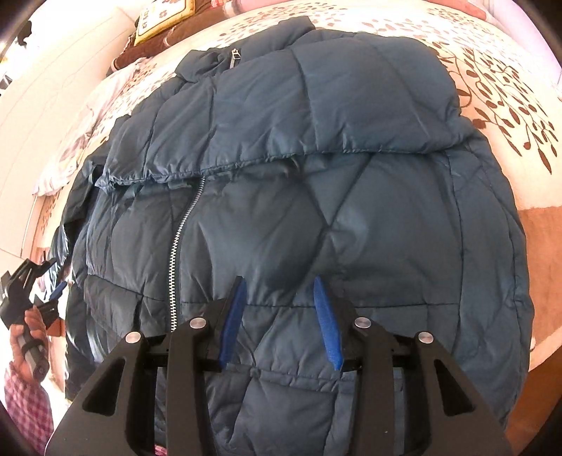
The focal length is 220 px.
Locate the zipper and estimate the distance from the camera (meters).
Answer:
(177, 238), 0.168 meters

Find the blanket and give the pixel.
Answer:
(509, 91)

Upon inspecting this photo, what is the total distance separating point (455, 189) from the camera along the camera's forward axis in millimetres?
119

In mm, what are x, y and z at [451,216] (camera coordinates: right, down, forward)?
(118, -9, 114)

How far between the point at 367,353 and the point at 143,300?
17.5cm

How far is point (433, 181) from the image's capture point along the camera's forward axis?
0.125m

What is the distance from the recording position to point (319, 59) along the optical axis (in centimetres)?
16.0

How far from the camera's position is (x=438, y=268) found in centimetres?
10.7

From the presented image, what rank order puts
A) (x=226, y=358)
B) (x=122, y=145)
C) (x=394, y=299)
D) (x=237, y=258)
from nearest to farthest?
(x=226, y=358)
(x=394, y=299)
(x=237, y=258)
(x=122, y=145)

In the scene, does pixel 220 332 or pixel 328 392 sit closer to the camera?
pixel 220 332

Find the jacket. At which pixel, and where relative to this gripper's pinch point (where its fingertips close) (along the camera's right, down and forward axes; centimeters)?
(316, 196), offset (2.5, -6.0, 2.0)

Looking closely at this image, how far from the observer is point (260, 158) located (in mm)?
162

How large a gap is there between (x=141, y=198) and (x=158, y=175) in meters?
0.039

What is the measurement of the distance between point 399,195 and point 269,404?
17.2 cm

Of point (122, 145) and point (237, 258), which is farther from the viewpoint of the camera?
point (122, 145)

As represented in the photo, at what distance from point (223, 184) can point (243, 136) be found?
44mm

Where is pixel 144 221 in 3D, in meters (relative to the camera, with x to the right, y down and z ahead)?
(-0.128, -0.007, 0.179)

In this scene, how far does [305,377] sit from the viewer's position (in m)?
0.117

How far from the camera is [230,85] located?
189mm

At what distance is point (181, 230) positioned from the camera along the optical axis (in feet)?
0.560
